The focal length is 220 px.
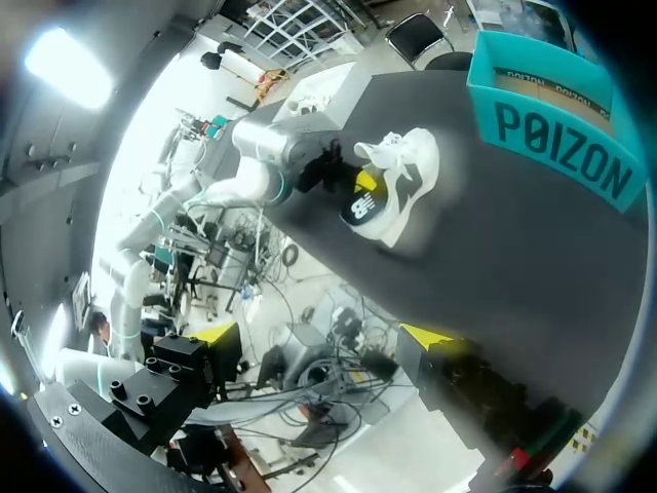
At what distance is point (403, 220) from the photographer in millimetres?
399

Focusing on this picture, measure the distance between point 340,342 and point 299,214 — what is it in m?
0.833

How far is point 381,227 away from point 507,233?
247 mm

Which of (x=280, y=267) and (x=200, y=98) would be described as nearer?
(x=280, y=267)

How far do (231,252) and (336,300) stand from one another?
123.4 centimetres

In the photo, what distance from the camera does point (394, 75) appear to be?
548mm

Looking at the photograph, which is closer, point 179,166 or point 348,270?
point 348,270

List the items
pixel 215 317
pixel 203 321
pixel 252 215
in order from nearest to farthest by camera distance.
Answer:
pixel 252 215 < pixel 215 317 < pixel 203 321

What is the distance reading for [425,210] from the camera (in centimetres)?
40.3

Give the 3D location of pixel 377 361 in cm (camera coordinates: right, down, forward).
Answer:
(29.2, 58.5, 100.0)

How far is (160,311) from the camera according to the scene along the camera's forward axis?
3.819 meters

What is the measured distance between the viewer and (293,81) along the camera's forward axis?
3.429m

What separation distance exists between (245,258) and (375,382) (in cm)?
171.6

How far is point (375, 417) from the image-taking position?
0.770m

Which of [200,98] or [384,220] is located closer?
[384,220]

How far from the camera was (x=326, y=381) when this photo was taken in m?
1.050

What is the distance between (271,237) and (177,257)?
1.118m

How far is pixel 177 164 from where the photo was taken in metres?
3.381

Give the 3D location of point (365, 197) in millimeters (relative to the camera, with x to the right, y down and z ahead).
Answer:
(86, -99, 405)

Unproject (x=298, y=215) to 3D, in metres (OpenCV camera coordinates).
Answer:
(-0.073, -0.107, 0.679)

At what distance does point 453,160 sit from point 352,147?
310mm

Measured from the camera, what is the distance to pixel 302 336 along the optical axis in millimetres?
1180

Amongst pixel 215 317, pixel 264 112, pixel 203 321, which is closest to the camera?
pixel 264 112
